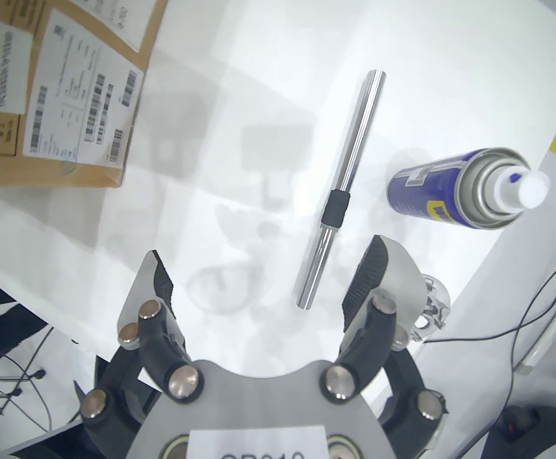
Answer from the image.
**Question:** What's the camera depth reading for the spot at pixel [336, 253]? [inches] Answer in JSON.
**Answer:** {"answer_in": 8.6}

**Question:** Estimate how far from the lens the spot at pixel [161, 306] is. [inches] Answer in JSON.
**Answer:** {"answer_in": 3.1}

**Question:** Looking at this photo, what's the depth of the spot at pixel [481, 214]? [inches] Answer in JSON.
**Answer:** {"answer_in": 4.0}

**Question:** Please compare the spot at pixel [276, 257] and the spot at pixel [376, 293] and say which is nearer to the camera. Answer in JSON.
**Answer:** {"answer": "spot at pixel [376, 293]"}

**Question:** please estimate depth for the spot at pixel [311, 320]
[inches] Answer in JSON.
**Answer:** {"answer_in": 9.3}

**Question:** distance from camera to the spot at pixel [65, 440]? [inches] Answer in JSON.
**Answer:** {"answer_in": 15.6}

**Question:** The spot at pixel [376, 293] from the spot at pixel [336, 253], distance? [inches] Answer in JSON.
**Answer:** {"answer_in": 5.5}

